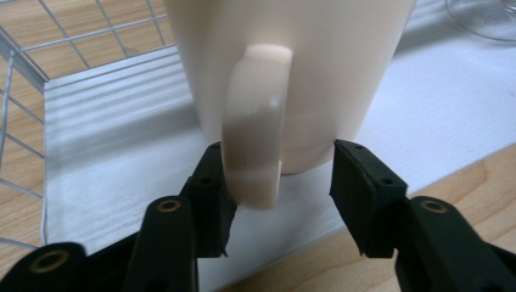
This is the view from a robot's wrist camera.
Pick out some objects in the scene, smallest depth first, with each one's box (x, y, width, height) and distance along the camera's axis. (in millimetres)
white paper towel: [45, 0, 471, 291]; 143 mm
white wire rack: [0, 0, 172, 249]; 153 mm

